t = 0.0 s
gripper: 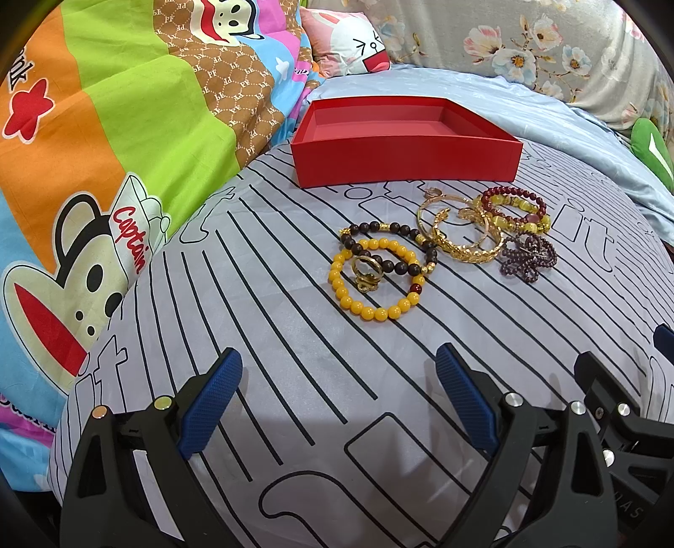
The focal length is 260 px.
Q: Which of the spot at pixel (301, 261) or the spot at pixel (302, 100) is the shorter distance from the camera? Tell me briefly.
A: Going with the spot at pixel (301, 261).
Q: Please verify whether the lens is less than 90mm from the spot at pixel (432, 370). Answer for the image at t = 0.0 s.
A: no
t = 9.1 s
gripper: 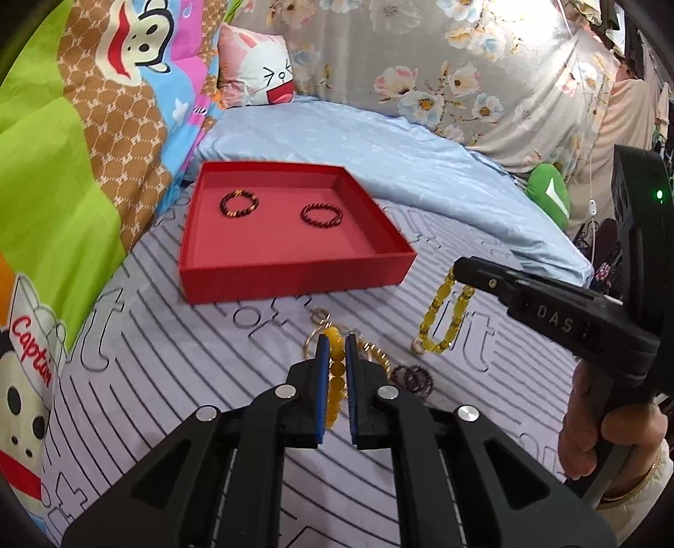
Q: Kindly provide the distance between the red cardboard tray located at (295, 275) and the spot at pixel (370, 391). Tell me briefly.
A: ~171mm
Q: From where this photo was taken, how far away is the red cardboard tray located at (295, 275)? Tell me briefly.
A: Depth: 235mm.
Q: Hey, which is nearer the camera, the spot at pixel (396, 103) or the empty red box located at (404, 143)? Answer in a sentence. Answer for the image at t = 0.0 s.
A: I'd say the empty red box located at (404, 143).
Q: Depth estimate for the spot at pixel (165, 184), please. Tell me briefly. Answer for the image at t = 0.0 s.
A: 230mm or so.
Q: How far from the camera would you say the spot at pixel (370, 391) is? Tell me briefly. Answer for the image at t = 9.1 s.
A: Maybe 75mm.
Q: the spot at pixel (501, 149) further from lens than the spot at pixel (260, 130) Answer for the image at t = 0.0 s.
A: no
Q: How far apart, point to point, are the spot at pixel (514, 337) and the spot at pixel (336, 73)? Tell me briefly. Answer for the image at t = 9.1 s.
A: About 1154mm.
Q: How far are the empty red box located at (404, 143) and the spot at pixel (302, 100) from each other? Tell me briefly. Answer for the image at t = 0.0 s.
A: 367mm or so.
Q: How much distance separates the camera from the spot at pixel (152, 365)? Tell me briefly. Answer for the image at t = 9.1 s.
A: 165mm.
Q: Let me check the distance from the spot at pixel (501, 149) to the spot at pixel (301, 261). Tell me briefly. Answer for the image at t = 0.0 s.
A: Somewhere around 224mm.
